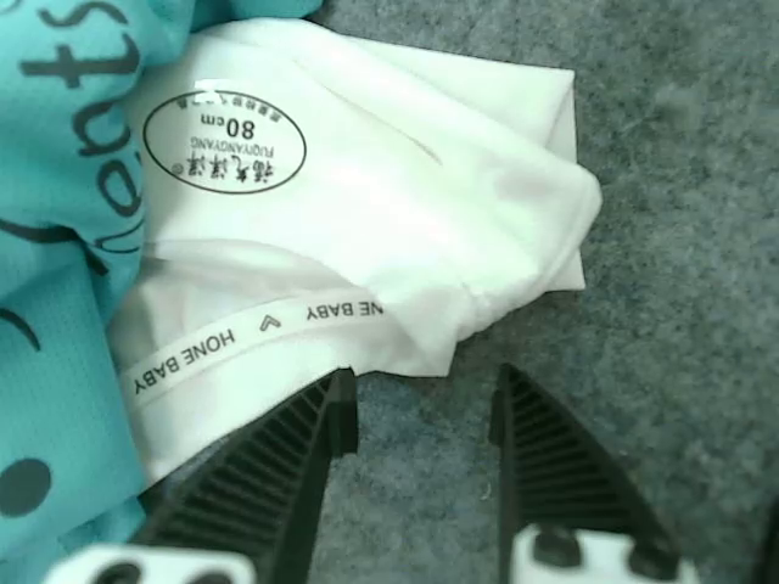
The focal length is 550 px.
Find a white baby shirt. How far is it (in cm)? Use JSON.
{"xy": [365, 231], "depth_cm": 12.1}
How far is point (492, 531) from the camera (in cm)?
15.3
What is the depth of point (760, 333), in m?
0.15
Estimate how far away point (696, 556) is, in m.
0.16
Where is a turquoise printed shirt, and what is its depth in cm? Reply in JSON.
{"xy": [61, 364], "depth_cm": 11.6}
